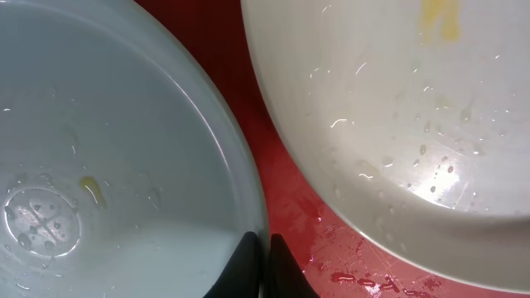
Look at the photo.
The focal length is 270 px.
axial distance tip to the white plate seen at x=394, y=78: 1.7 centimeters
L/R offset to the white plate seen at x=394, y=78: 4.3 centimeters right
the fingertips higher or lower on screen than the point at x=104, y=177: Lower
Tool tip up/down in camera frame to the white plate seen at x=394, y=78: Up
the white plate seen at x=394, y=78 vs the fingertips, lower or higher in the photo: Higher
